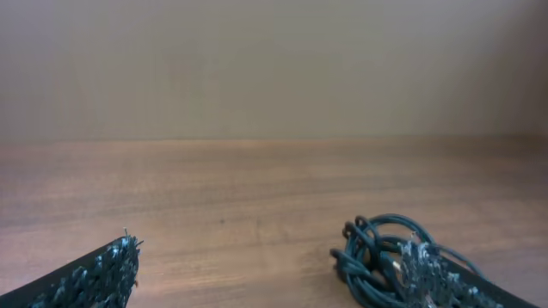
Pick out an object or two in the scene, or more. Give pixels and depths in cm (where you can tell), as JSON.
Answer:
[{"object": "plain beige wall", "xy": [274, 69], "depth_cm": 59.1}, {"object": "cables", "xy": [376, 262]}]

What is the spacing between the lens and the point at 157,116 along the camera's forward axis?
581 mm

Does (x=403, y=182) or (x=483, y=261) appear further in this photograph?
(x=403, y=182)

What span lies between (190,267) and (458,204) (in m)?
0.439

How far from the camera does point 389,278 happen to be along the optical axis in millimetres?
293

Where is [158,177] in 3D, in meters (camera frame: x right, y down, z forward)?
(-0.194, 0.040, 0.469)

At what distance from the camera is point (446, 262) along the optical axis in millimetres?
76

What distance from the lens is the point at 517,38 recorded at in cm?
68.4

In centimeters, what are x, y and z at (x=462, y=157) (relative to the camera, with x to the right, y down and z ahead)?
(44.2, 0.7, 64.8)

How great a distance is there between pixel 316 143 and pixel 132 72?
1.346 feet

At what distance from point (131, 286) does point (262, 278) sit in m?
0.236

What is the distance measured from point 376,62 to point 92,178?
612 millimetres

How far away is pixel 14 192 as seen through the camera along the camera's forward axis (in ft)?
1.323

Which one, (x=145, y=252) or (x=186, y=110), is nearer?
(x=145, y=252)

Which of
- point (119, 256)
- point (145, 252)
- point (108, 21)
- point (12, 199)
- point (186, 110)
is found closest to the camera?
point (119, 256)

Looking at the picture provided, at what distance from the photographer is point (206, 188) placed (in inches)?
17.72

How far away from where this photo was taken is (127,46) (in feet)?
1.681

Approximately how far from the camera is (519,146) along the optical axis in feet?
2.440
